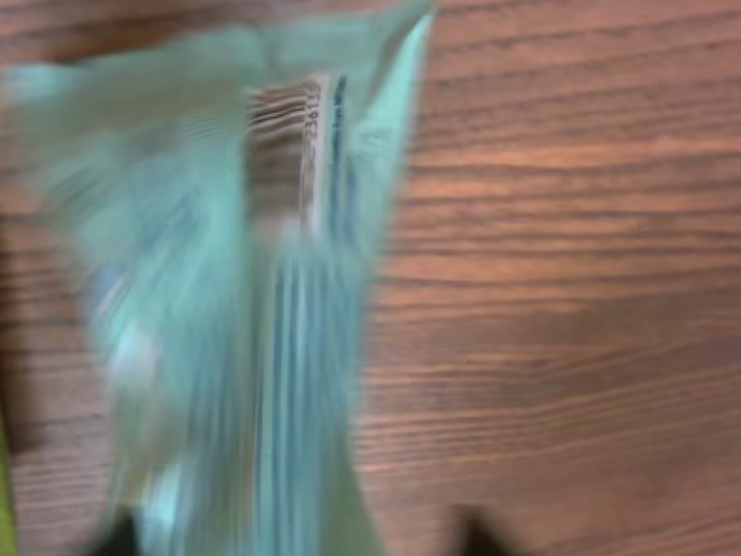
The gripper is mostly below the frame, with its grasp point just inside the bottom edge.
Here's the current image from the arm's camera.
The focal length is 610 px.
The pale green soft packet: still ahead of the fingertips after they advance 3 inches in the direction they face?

yep

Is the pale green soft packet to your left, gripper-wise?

yep

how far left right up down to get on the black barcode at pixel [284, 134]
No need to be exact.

0 inches left, 2 inches up

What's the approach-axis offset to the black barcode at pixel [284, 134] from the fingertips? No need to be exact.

4 inches

